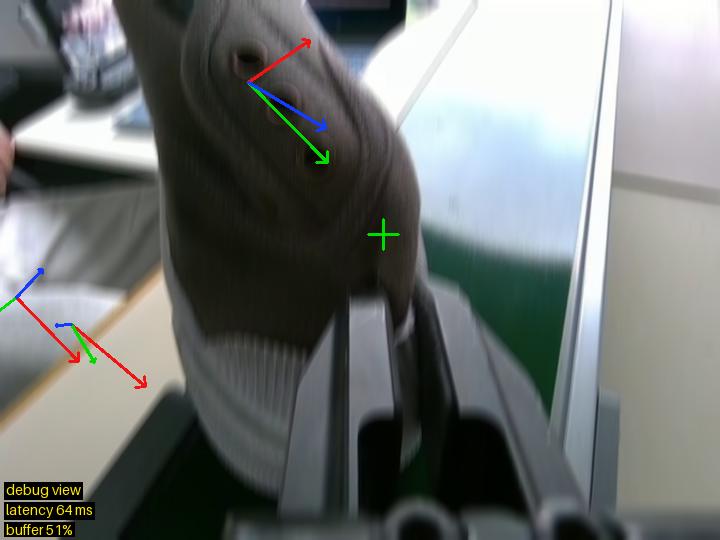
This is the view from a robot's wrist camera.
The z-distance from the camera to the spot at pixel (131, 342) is 8.3 inches.
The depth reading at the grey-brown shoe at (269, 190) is 3.7 inches.
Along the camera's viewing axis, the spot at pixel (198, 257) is 4.3 inches out.
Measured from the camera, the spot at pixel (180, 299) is 4.5 inches away.
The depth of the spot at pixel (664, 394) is 6.6 inches.
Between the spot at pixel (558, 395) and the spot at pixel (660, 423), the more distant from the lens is the spot at pixel (660, 423).
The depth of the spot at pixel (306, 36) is 3.8 inches.
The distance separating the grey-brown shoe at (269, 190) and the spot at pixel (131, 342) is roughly 6.2 inches.
